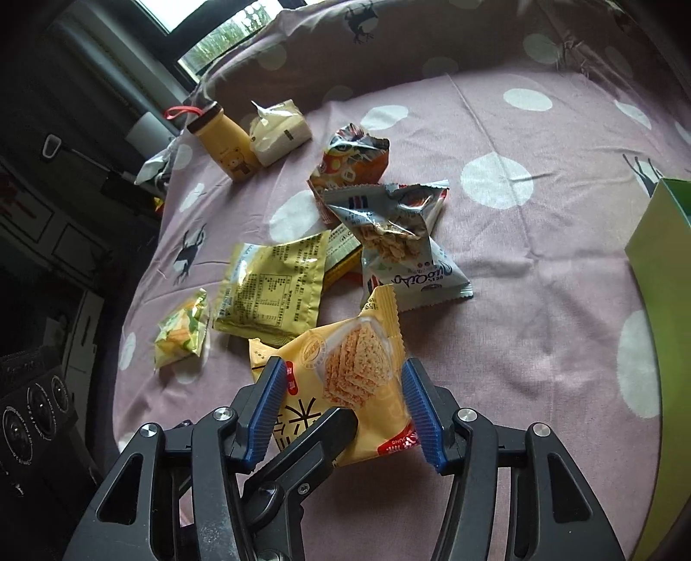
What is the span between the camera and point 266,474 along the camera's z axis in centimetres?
7.4

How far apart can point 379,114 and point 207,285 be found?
0.32 m

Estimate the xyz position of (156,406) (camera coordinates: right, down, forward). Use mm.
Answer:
(-219, 130, 235)

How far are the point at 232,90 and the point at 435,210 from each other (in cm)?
55.3

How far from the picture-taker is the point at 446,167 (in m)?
0.21

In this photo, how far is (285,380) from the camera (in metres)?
0.11

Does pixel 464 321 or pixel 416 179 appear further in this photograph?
pixel 416 179

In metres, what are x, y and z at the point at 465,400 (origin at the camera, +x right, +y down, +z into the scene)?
(0.068, 0.059, 0.129)

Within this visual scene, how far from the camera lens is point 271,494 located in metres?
0.06

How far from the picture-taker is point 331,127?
1.050ft

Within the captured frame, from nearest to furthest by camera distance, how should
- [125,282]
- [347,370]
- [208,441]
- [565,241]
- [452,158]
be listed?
[208,441]
[347,370]
[565,241]
[452,158]
[125,282]

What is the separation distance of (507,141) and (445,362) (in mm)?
222

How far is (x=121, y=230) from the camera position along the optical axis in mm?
1477

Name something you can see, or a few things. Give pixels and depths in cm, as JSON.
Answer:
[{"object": "orange rice-cracker packet", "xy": [346, 367], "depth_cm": 11.0}, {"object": "purple dotted cloth", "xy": [540, 302], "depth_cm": 13.1}]

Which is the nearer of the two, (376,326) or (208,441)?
(208,441)

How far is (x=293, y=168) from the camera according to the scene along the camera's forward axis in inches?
12.53

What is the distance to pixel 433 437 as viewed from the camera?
0.07 m

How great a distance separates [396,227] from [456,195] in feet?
0.31
